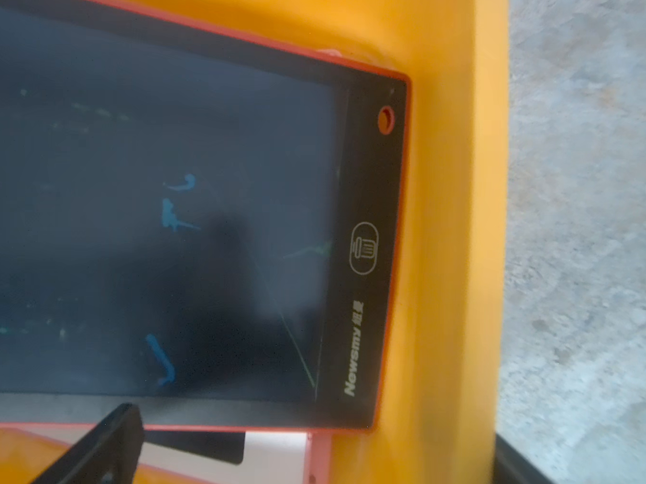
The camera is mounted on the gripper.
Looking down the gripper's axis, the fingertips are behind the tablet near x=129, y=176 by 4.7 cm.
The side of the gripper that the tablet near x=129, y=176 is on is the left.
In the gripper's frame, the tablet near x=129, y=176 sits relative to its pointing line, up or down, at 5.6 cm up.
